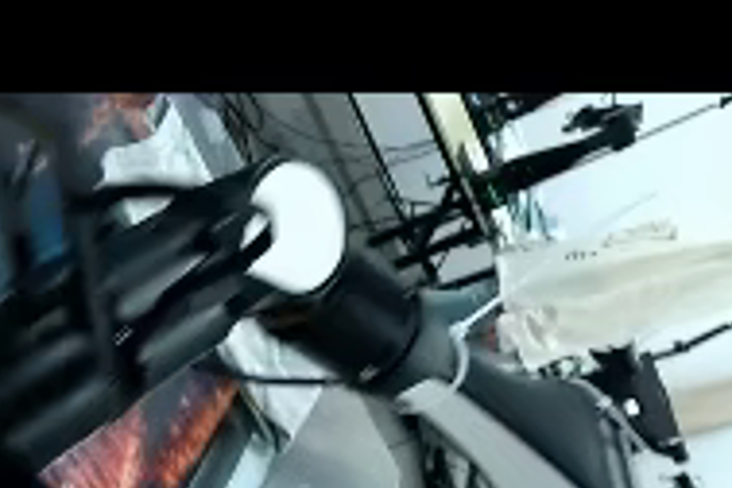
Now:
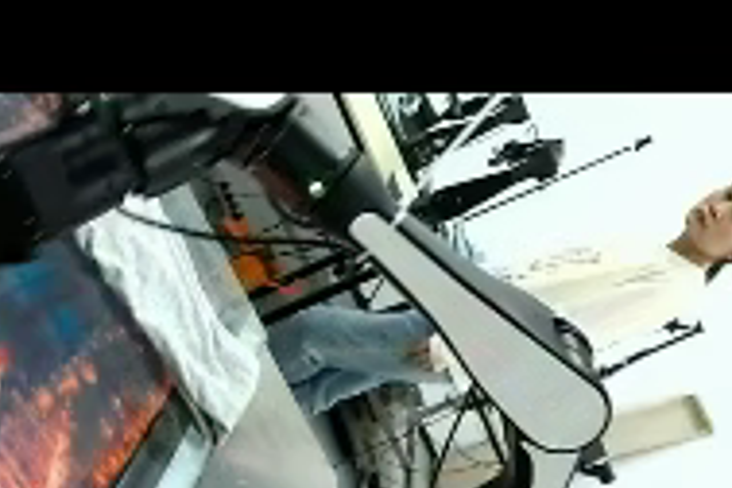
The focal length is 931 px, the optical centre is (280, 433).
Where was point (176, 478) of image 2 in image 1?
[239, 486]
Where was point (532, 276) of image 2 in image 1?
[604, 254]
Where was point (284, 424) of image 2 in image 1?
[348, 421]
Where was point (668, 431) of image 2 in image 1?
out of view
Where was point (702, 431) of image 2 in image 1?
out of view
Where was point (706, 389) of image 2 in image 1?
out of view
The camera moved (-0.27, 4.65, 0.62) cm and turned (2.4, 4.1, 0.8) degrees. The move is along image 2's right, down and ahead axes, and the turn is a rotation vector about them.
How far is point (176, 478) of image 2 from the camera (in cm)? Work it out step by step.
Match in image 1: (239, 486)
Lens distortion: small
With the camera's turn undone = (239, 486) rotated by (-2.4, -4.1, -0.8) degrees = (173, 527)
Parallax in y = 527 - 478 = 49 px
Pixels from centre = 527 - 433 = 94 px
Depth = (focal length * move down - pixels from centre * move ahead) / parallax = (931 * 4.65 - 94 * 0.62) / 49 = (4329.15 - 58.28) / 49 = 4270.87 / 49 = 87.2 cm
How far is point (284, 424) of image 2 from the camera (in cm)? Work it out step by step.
Match in image 1: (348, 421)
Lens distortion: small
With the camera's turn undone = (348, 421) rotated by (-2.4, -4.1, -0.8) degrees = (281, 460)
Parallax in y = 460 - 424 = 36 px
Pixels from centre = 460 - 433 = 27 px
Depth = (focal length * move down - pixels from centre * move ahead) / parallax = (931 * 4.65 - 27 * 0.62) / 36 = (4329.15 - 16.74) / 36 = 4312.41 / 36 = 119.8 cm
